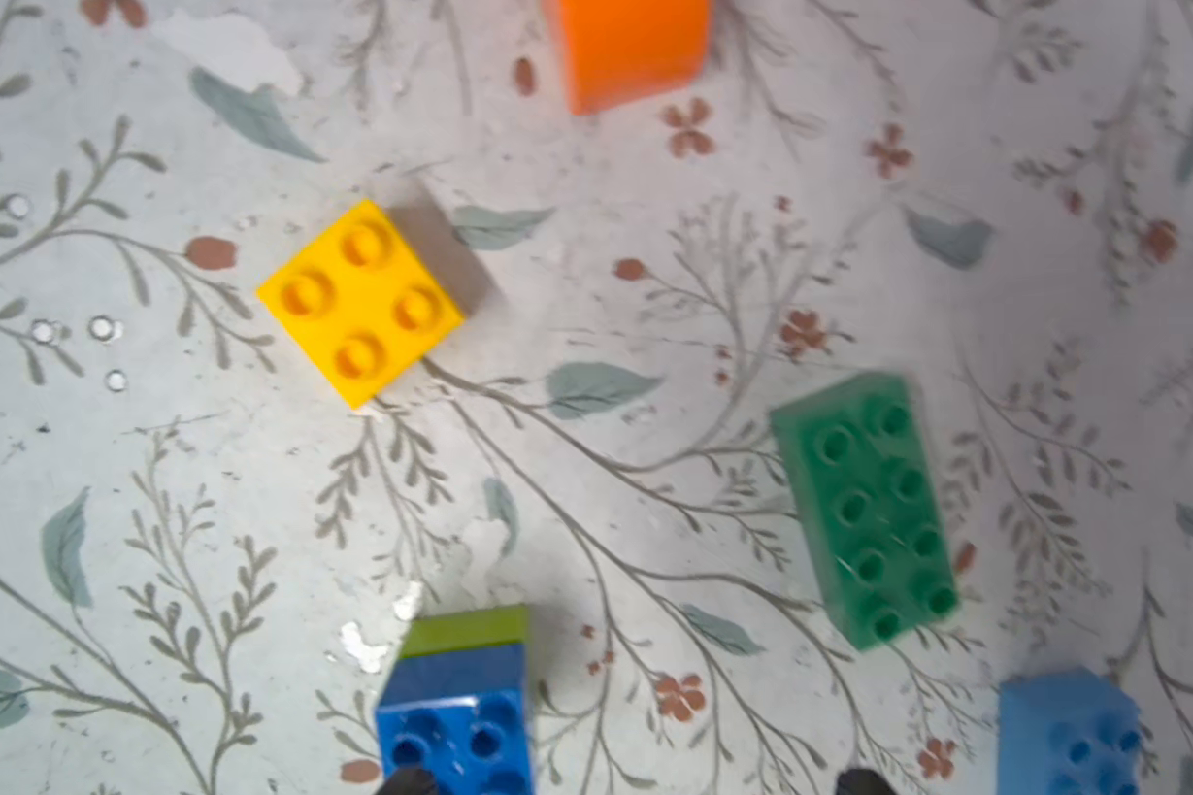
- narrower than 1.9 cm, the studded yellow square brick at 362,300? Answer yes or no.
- No.
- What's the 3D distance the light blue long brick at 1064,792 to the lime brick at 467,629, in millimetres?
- roughly 179 mm
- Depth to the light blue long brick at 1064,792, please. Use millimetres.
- The camera is 192 mm from the light blue long brick at 1064,792.
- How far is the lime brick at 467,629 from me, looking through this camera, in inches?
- Looks like 6.7 in.
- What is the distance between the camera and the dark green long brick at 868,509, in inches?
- It's roughly 6.5 in from the lens.
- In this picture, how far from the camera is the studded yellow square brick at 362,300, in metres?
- 0.146 m, roughly.
